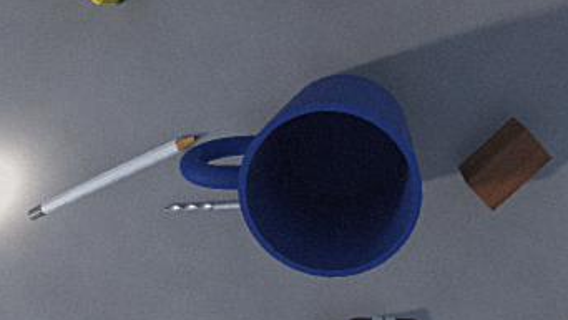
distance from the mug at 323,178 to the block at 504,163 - 4 inches
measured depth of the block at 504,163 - 9 inches
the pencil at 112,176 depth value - 12 inches
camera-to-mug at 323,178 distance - 11 inches
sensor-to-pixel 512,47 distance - 10 inches
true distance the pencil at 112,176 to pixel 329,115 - 5 inches
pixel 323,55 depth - 11 inches
